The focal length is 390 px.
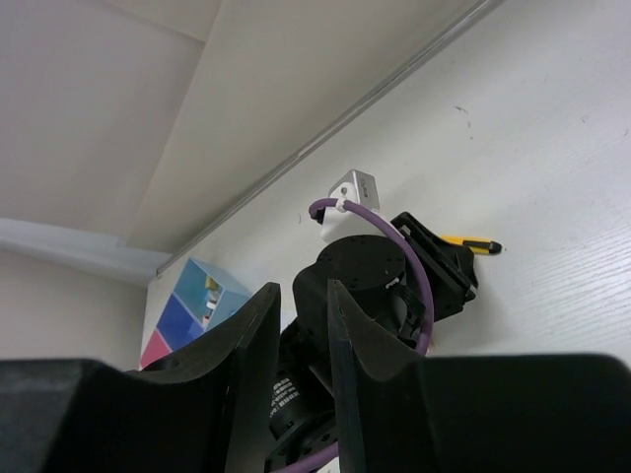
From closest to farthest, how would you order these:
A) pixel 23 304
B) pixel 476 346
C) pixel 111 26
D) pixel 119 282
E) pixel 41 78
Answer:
pixel 476 346 < pixel 111 26 < pixel 41 78 < pixel 23 304 < pixel 119 282

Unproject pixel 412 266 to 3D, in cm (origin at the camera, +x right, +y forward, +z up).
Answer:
(6.6, 26.9, -1.9)

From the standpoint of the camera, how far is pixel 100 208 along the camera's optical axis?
83.7cm

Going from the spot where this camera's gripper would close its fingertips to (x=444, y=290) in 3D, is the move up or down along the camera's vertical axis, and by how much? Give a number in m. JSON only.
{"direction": "down", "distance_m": 0.024}

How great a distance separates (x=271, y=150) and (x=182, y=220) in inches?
11.84

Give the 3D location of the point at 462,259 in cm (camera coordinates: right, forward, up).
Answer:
(14.5, 38.7, -2.0)

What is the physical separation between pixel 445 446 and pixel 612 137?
0.447 metres

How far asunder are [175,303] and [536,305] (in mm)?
585

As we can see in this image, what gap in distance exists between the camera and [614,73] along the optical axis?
386 millimetres

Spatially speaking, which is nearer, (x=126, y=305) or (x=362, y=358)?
(x=362, y=358)

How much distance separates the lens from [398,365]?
0.236ft

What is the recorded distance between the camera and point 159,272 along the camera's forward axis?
980 mm

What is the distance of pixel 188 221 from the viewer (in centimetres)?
90.8

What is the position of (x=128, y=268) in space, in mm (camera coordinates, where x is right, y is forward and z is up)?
(-489, 1004, -76)

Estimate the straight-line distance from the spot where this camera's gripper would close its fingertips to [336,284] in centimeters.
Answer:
1.6

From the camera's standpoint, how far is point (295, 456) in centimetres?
23.1

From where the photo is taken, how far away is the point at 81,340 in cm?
87.9

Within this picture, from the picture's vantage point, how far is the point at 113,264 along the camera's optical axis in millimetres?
984

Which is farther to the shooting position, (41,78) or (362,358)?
(41,78)

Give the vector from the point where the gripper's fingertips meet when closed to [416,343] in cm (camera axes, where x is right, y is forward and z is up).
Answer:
(7.3, 11.6, -5.2)

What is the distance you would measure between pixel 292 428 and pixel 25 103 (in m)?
0.656

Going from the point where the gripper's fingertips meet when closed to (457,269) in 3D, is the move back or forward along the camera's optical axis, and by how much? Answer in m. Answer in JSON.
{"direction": "forward", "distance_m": 0.193}

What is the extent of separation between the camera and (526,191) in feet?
1.327

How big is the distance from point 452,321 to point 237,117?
1.569 feet

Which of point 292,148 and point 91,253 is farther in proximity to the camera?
point 91,253

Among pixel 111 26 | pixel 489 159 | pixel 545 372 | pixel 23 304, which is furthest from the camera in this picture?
pixel 23 304

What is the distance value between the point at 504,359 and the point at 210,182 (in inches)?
31.89
